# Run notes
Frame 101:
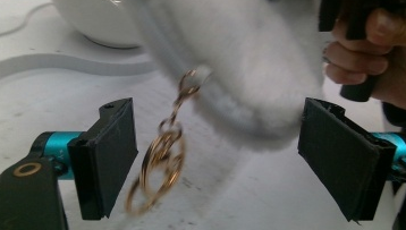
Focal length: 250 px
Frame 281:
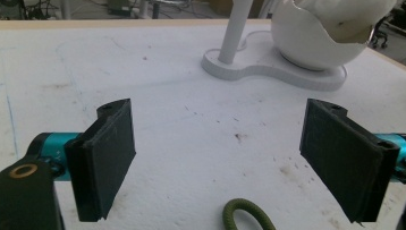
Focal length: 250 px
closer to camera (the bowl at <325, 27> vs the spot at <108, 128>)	the spot at <108, 128>
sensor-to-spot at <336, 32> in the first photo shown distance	19 cm
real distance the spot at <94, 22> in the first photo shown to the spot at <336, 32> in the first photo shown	21 cm
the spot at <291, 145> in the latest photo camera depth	24 cm
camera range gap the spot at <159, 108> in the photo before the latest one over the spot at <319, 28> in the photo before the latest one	6 cm
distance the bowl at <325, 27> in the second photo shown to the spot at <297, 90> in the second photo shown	9 cm
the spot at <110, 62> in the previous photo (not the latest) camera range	25 cm
